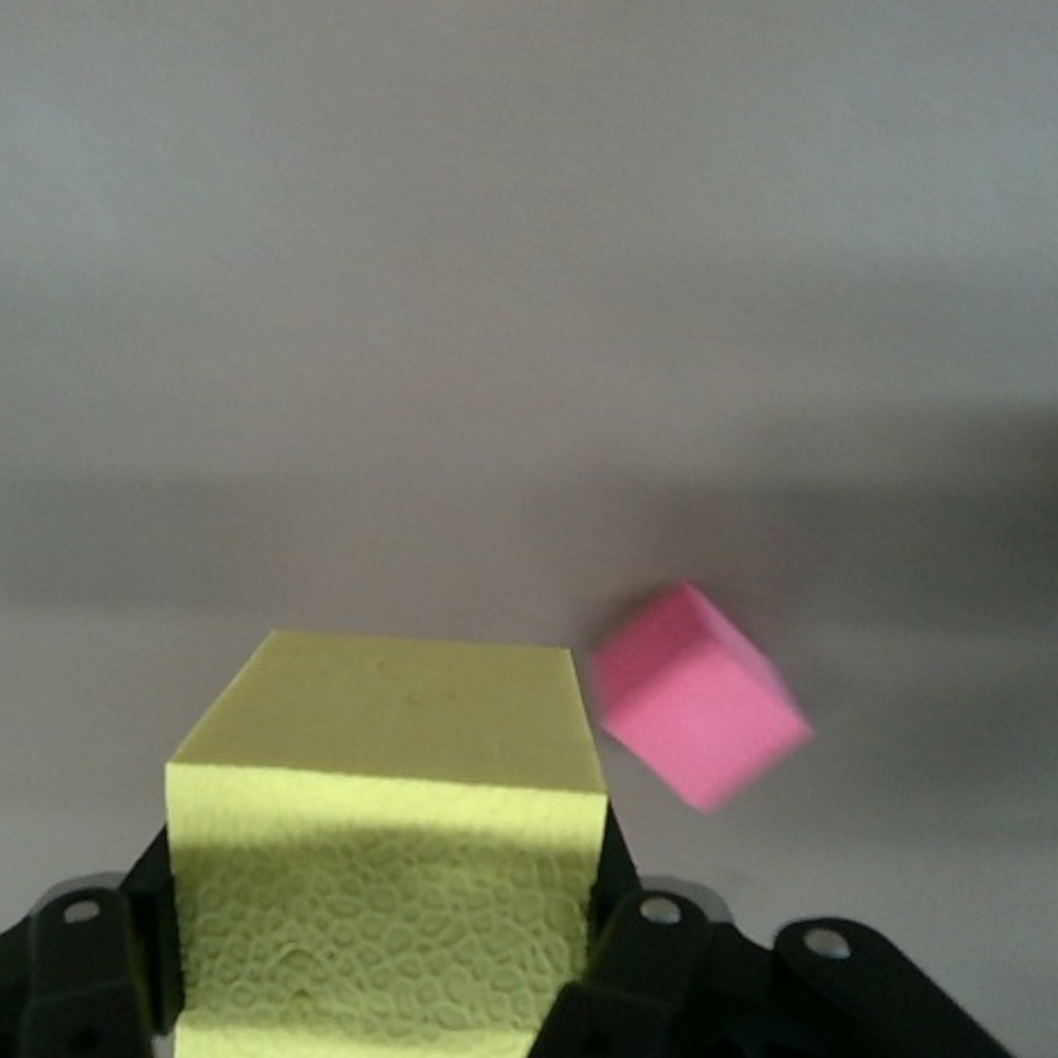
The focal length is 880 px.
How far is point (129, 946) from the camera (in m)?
0.105
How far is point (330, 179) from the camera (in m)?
0.351
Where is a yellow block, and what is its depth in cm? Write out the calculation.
Location: (386, 804)
Edges: (172, 844), (598, 844)
Apparent span = 598 - 172 = 426 px
Actual span ≈ 5.8 cm
Distance = focal length · actual span / apparent span = 880 · 5.8 / 426 = 12.0 cm
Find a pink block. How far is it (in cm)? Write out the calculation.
Location: (693, 698)
Edges: (622, 630), (763, 771)
Apparent span = √((763 - 622)² + (771 - 630)²) = 199 px
Actual span ≈ 8.4 cm
Distance = focal length · actual span / apparent span = 880 · 8.4 / 199 = 37.1 cm
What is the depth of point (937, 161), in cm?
33.7
